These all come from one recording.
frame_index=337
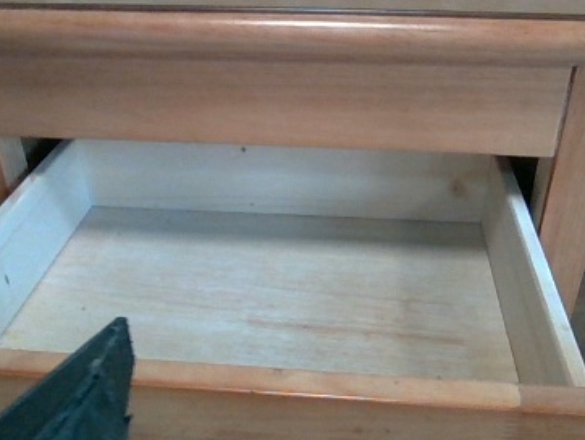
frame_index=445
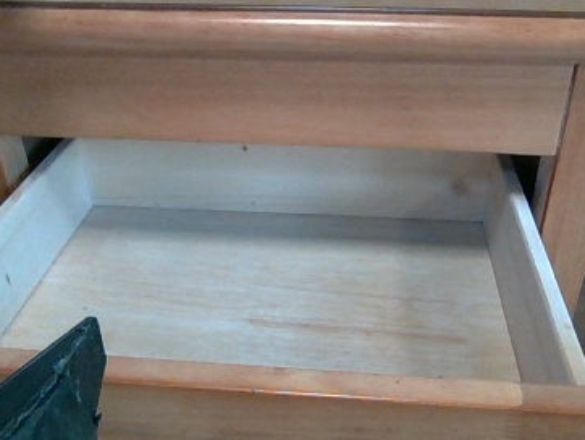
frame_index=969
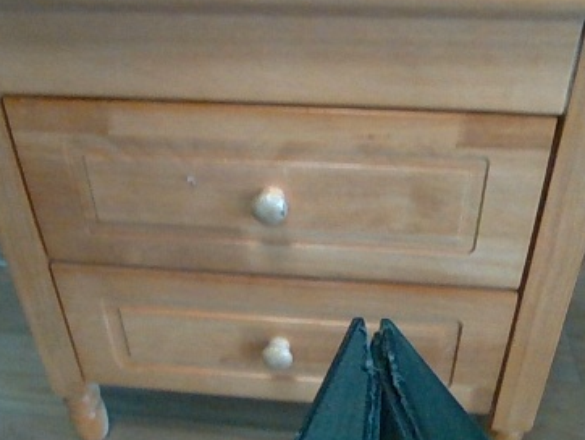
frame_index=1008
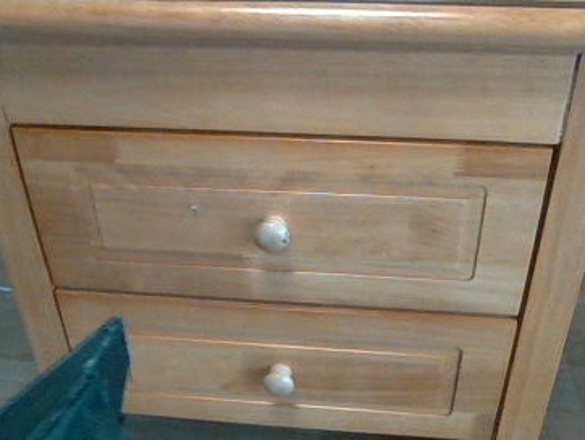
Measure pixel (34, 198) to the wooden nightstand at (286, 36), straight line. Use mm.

Close to 235 mm.

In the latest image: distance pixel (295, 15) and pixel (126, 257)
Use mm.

About 240 mm, straight-line.

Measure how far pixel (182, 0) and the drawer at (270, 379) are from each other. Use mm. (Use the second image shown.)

About 237 mm.

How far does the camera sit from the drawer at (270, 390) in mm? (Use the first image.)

Close to 257 mm.

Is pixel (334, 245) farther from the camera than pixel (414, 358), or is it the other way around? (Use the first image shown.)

Farther: pixel (334, 245)

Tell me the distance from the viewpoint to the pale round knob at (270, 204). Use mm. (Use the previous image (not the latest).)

451 mm from the camera.

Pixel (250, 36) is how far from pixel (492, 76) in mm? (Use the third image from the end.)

I get 144 mm.

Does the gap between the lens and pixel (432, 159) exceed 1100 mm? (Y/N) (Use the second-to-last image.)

N

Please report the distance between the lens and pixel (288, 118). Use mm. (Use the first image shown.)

It's about 406 mm away.

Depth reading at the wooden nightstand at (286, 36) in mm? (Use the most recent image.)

It's about 379 mm away.

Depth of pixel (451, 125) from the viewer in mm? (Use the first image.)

Roughly 397 mm.

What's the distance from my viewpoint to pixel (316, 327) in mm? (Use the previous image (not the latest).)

That's 540 mm.

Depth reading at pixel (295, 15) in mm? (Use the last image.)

The depth is 371 mm.

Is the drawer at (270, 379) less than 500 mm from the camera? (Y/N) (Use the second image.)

Y

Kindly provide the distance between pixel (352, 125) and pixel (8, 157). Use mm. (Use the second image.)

approx 245 mm

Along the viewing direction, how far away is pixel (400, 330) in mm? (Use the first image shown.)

Estimated at 429 mm.

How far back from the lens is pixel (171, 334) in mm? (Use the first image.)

About 431 mm from the camera.

